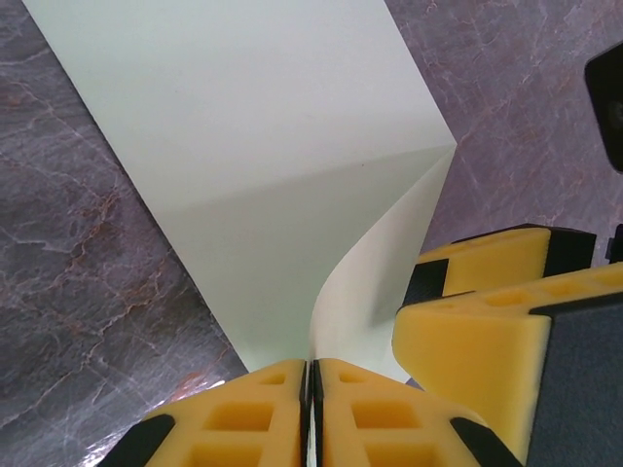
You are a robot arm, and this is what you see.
In the real scene, the sheet at <263, 146> and the spot at pixel <18, 55> are separated by 72 mm, point to point.
The sheet at <263, 146> sits 136 mm from the camera.
Looking through the camera, the spot at pixel <299, 171> is about 144 mm away.
The photo places the spot at pixel <18, 55> at a depth of 99 mm.
The estimated distance from the spot at pixel <406, 180> to the spot at pixel <432, 153> is 22 mm.
